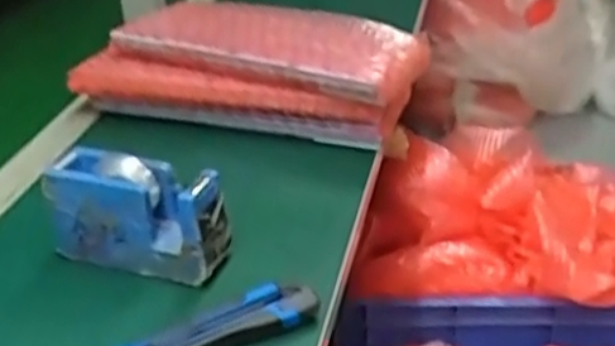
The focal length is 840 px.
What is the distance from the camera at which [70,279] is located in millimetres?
672

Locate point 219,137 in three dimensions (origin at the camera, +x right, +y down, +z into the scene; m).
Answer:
(-0.088, -0.036, 0.874)

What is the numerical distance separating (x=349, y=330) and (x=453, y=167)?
311mm

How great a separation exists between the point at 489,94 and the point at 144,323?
1884 mm

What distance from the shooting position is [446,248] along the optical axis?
48.43 inches

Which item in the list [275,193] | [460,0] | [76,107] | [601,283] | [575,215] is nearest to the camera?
[275,193]

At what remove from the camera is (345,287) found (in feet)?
3.922

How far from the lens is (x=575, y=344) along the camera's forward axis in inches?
49.32

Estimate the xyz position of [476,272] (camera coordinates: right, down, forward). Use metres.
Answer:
(0.248, 0.146, 1.214)

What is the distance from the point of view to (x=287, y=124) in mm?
849

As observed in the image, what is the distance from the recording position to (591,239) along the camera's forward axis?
1254 millimetres

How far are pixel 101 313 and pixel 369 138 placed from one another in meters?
0.315

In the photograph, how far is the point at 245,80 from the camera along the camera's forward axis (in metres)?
0.841

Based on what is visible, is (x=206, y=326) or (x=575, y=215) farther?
(x=575, y=215)

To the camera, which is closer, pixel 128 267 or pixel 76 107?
pixel 128 267

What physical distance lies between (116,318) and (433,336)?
68.2cm

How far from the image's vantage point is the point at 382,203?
49.11 inches

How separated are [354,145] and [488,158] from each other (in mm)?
623

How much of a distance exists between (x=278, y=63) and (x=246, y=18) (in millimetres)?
119

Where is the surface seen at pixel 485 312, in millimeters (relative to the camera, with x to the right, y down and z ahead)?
(263, 207, 1221)

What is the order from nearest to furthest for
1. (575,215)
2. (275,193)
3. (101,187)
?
(101,187) < (275,193) < (575,215)

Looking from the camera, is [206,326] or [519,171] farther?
[519,171]

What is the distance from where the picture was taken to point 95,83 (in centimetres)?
89.8
